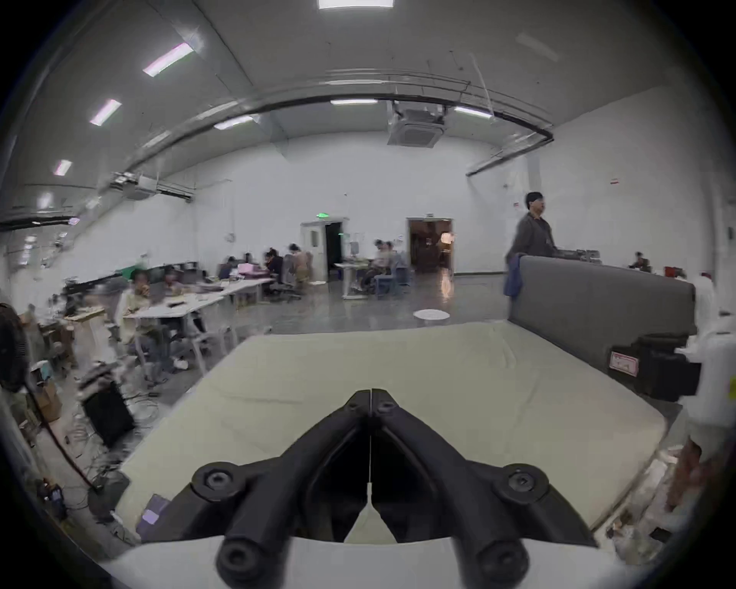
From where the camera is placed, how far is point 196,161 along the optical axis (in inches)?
224.16

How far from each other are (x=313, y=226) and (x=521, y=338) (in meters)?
6.868

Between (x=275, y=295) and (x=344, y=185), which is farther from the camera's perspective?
(x=344, y=185)

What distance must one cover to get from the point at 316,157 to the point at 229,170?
3.429 metres

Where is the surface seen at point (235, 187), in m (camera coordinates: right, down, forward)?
(-4.804, -3.897, 6.361)

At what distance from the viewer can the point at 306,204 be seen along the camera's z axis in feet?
21.973

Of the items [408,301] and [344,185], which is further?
[344,185]

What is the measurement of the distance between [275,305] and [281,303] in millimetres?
172

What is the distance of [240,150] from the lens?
19.797 feet

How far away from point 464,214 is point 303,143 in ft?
20.460

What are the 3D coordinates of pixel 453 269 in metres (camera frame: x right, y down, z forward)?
(3.068, -0.929, 7.458)

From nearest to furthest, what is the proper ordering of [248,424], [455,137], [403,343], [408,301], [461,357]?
[248,424] < [461,357] < [403,343] < [408,301] < [455,137]

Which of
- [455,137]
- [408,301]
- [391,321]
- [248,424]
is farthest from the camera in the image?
[455,137]

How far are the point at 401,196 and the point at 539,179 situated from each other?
5.220 m

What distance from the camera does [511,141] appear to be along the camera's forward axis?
527.3 cm

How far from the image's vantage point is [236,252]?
6.848m

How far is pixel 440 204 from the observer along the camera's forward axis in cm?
691.9

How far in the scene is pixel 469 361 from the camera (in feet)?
3.320

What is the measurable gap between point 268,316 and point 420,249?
18.006ft

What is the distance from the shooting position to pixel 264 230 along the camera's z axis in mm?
6776

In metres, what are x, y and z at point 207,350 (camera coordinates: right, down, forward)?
(-2.065, 0.712, 2.247)

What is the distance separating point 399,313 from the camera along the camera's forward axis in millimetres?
3724

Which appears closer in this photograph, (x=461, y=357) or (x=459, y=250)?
(x=461, y=357)
